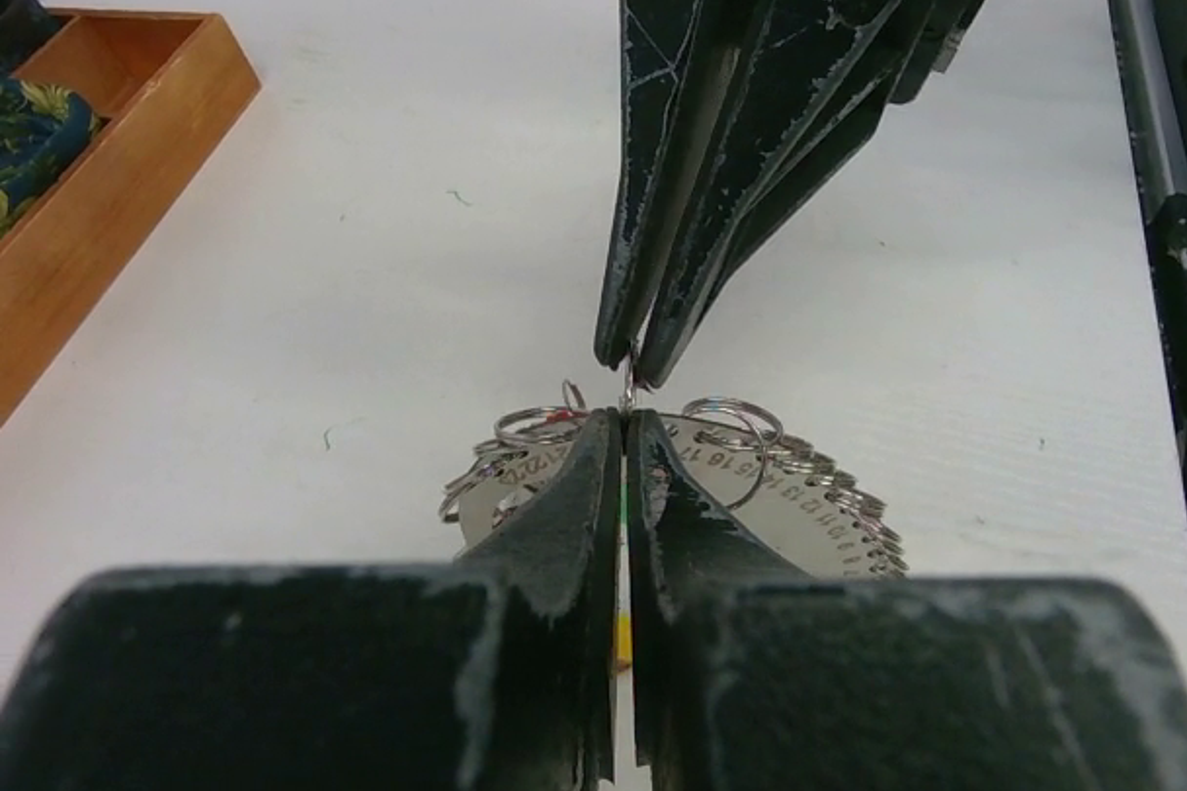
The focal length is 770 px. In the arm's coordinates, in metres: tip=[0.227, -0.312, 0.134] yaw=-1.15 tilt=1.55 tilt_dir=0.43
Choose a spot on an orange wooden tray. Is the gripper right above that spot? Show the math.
Orange wooden tray: pixel (170, 83)
Where the gripper would land: (682, 618)
Gap right in the image ~ -0.241 m
Gap up in the image ~ 0.254 m
Image right, in the arm's axes = (cos(yaw), sin(yaw)) = (cos(-1.15), sin(-1.15)) = (0.408, -0.913)
Image up, in the arm's axes = (-sin(yaw), cos(yaw)) = (0.913, 0.408)
Move = gap right * image right + gap up * image up = -0.241 * (0.408, -0.913) + 0.254 * (0.913, 0.408) = (0.134, 0.324) m
New position = tip + move = (0.227, -0.312) + (0.134, 0.324) = (0.361, 0.012) m
Length of the move = sqrt(0.134**2 + 0.324**2) = 0.351 m
Lined up (within 0.02 m)? 0.351 >= 0.02, so no
